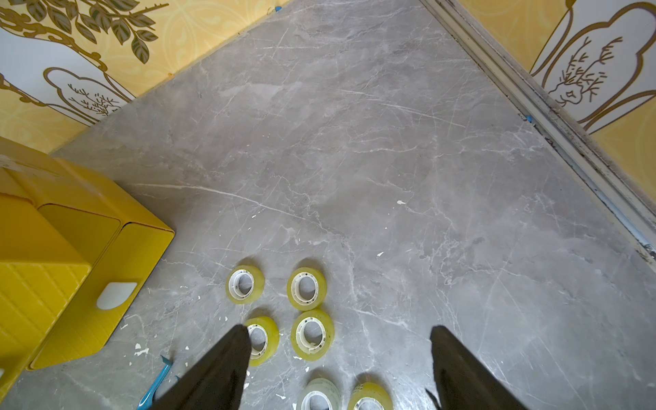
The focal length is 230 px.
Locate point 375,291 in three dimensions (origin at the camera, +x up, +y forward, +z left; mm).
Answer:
(-95, 278, -49)

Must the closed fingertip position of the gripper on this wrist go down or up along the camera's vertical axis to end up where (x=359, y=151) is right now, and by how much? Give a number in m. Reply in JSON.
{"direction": "up", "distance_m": 0.123}

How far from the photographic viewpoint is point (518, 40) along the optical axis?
1.122ft

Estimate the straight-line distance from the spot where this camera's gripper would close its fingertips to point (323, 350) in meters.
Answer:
0.19

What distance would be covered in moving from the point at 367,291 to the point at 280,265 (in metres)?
0.12

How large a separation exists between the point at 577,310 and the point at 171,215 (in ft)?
1.75

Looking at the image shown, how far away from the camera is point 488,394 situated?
6.2 cm

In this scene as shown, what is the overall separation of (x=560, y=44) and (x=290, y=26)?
41.0 cm

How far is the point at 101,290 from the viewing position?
290 millimetres

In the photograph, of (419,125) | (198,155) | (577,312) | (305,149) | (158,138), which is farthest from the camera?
(158,138)

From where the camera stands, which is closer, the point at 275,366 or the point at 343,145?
the point at 275,366

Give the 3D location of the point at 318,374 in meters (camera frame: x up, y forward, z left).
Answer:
(-0.182, 0.268, 0.019)

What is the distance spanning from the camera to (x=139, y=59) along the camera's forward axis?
440 mm

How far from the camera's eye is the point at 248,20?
46.8 cm

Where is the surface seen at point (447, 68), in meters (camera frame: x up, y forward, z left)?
(0.187, 0.334, -0.162)

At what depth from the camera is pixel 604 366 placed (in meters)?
0.22

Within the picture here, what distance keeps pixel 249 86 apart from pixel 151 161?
215 millimetres

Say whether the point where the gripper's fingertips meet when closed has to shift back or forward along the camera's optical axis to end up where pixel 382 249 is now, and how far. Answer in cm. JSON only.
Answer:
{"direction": "forward", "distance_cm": 19.4}

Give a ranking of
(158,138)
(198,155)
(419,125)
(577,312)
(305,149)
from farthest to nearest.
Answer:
1. (158,138)
2. (198,155)
3. (305,149)
4. (419,125)
5. (577,312)

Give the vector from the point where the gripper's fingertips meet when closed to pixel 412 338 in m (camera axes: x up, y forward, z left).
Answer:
(-0.087, 0.162, -0.086)

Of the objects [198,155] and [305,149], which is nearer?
[305,149]

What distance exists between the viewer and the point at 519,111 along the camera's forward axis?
0.975 ft

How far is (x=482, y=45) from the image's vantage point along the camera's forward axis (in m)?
0.36

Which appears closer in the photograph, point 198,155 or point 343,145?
point 343,145

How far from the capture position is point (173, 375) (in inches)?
11.90

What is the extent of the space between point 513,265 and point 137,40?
2.211 feet

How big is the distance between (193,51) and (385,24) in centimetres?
38.1
